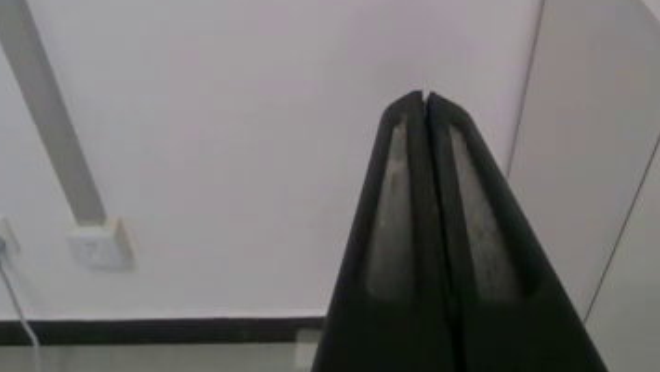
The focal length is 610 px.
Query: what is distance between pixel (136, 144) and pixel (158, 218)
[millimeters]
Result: roughly 111 millimeters
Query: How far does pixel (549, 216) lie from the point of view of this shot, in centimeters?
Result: roughly 52.3 centimeters
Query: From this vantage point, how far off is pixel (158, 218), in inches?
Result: roughly 28.2 inches
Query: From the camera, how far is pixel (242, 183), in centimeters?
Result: roughly 67.6 centimeters
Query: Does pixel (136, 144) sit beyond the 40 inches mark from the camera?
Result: no
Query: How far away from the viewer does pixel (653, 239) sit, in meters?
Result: roughly 0.385 meters
